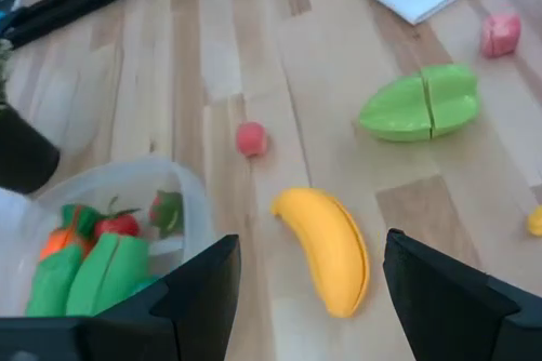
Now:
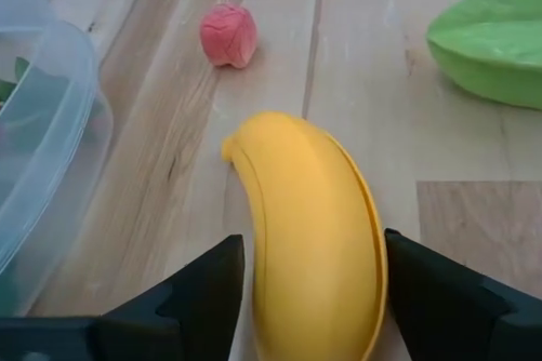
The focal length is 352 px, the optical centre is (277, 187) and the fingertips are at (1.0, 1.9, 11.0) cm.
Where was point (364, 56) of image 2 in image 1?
[329, 131]
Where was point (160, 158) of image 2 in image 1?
[237, 219]
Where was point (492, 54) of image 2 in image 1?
[390, 126]
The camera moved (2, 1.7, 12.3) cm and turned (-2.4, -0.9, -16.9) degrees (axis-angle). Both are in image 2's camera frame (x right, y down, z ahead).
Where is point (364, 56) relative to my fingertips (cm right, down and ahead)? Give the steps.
Same point in image 1: (329, 131)
Lens distortion: small
With the camera's turn undone = (329, 131) rotated by (2.4, 0.9, 16.9) degrees = (351, 134)
Parallax in y = 134 − 56 = 78 px
Pixels from centre = 134 − 187 = -53 px
Depth = (focal length × move down − pixels from centre × move ahead) ÷ parallax = (352 × 1.7 − (-53) × 12.3) ÷ 78 = (598.4 − (-651.9)) ÷ 78 = 1250.3 ÷ 78 = 16.0 cm
Right of the camera = (x − centre x) × depth ÷ focal length = (364 − 277) × 16.0 ÷ 352 = 4.0 cm
Down from the camera = (y − centre y) × depth ÷ focal length = (56 − 187) × 16.0 ÷ 352 = -6.0 cm
From the fingertips = (right, down, depth) − fingertips = (4.0, -6.0, 16.0) − (1.0, 1.9, 11.0) = (3.0, -7.9, 5.0) cm
Between the fingers? no
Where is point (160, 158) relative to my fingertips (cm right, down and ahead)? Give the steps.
Same point in image 1: (237, 219)
Lens distortion: small
With the camera's turn undone = (237, 219) rotated by (2.4, 0.9, 16.9) degrees = (237, 192)
Parallax in x = 237 − 160 = 77 px
Pixels from centre = 237 − 277 = -40 px
Depth = (focal length × move right − pixels from centre × move ahead) ÷ parallax = (352 × 2 − (-40) × 12.3) ÷ 77 = (704 − (-492)) ÷ 77 = 1196 ÷ 77 = 15.5 cm
Right of the camera = (x − centre x) × depth ÷ focal length = (160 − 277) × 15.5 ÷ 352 = -5.2 cm
Down from the camera = (y − centre y) × depth ÷ focal length = (158 − 187) × 15.5 ÷ 352 = -1.3 cm
From the fingertips = (right, down, depth) − fingertips = (-5.2, -1.3, 15.5) − (1.0, 1.9, 11.0) = (-6.2, -3.2, 4.5) cm
Between the fingers? no
